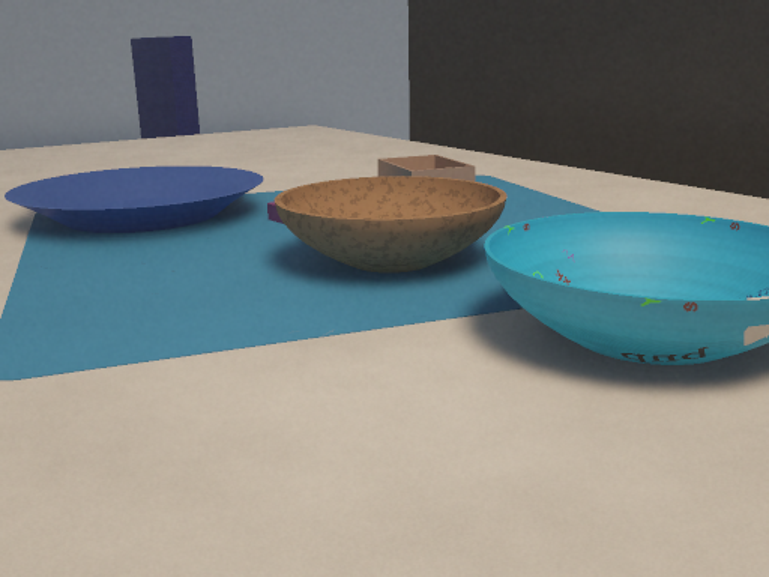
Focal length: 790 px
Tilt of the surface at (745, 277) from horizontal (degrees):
43°
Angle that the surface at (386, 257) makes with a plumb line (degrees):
53°
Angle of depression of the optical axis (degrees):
17°
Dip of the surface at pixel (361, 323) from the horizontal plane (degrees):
1°
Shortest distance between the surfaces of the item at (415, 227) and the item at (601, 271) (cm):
3.0 centimeters
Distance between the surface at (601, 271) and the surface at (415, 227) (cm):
9.1 centimeters
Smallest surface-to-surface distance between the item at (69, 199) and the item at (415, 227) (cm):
7.6 centimeters
